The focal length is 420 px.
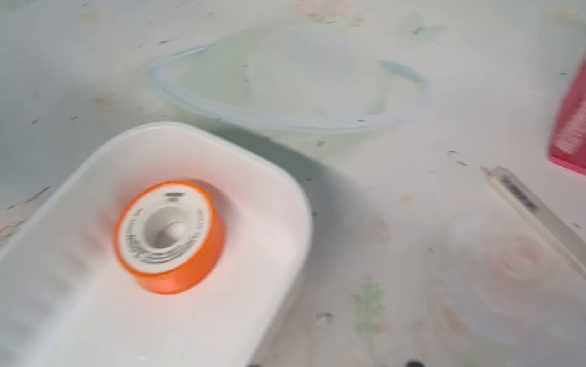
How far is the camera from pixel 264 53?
1.444 ft

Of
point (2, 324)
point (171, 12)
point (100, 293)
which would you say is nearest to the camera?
point (2, 324)

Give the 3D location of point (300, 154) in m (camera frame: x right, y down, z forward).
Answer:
(0.008, -0.025, 0.365)

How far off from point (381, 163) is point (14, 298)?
27.2cm

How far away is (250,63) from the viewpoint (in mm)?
435

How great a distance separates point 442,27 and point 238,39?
221 millimetres

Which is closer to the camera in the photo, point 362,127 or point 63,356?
point 63,356

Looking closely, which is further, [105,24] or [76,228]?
[105,24]

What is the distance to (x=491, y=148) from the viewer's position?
34.6 cm

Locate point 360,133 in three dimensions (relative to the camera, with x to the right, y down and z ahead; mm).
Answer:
(61, -42, 369)

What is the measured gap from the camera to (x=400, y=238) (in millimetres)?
316

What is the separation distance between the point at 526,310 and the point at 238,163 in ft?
0.701

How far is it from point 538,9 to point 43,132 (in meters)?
0.522

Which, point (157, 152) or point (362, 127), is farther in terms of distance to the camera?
point (362, 127)

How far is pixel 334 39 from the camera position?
0.439 m

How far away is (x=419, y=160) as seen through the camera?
13.70 inches

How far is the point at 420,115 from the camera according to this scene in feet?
1.218

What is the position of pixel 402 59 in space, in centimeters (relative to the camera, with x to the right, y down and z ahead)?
(11.2, -11.7, 41.0)

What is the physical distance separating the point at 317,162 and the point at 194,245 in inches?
4.72

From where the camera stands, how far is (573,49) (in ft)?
1.286

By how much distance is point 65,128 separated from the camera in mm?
418

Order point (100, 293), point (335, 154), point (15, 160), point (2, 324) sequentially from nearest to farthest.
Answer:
point (2, 324)
point (100, 293)
point (335, 154)
point (15, 160)

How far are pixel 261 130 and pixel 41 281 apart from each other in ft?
0.636
